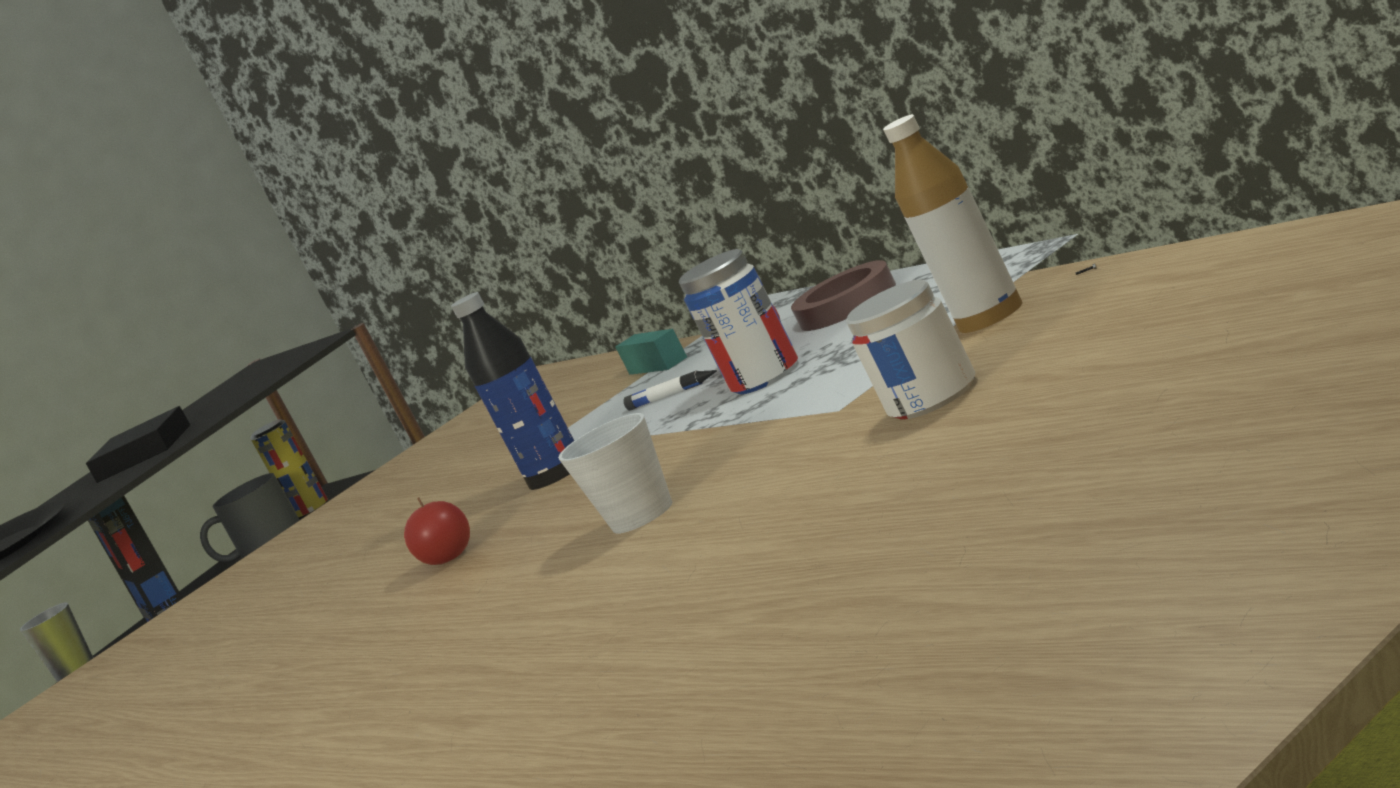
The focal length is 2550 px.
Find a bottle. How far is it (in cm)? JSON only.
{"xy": [513, 394], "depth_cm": 252.6}
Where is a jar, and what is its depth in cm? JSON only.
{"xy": [910, 350], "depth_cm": 213.4}
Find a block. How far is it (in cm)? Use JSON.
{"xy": [651, 351], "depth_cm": 278.6}
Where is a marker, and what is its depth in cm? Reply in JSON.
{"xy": [666, 389], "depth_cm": 265.1}
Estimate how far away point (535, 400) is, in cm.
253.5
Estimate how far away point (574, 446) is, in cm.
228.8
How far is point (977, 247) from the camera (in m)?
2.31
